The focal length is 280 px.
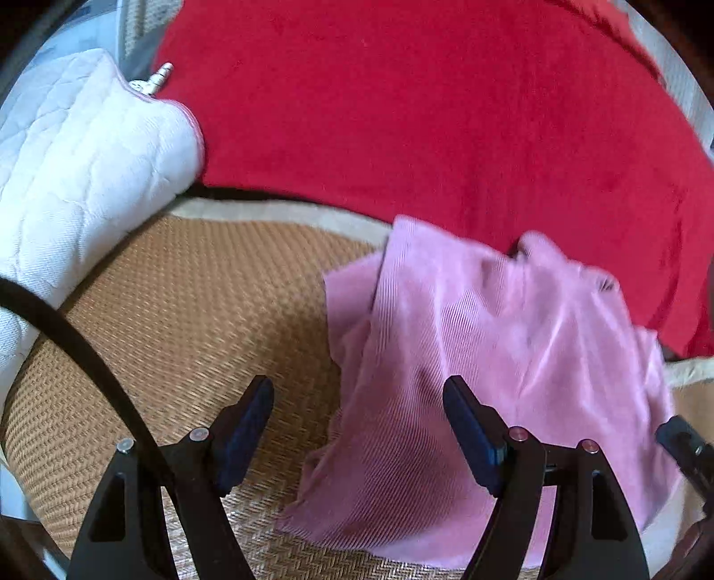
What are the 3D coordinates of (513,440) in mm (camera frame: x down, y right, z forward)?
(44, 51, 69)

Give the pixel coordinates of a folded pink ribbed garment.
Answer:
[482, 357]

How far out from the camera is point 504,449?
0.07 metres

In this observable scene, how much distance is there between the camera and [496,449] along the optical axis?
68mm

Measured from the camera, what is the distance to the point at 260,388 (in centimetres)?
10.0

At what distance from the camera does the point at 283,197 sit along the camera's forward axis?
27.1 cm

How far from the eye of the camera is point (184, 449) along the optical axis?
6.2 centimetres

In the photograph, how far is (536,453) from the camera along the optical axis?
60 millimetres

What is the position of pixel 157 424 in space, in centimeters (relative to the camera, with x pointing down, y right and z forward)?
(8.1, -13.3, 13.4)

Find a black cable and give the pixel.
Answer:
[76,344]

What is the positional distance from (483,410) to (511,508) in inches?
1.84

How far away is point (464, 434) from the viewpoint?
8.8 cm

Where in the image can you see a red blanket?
(424,112)

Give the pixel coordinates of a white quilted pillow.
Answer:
(76,170)

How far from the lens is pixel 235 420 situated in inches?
3.15

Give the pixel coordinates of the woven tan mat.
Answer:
[188,304]
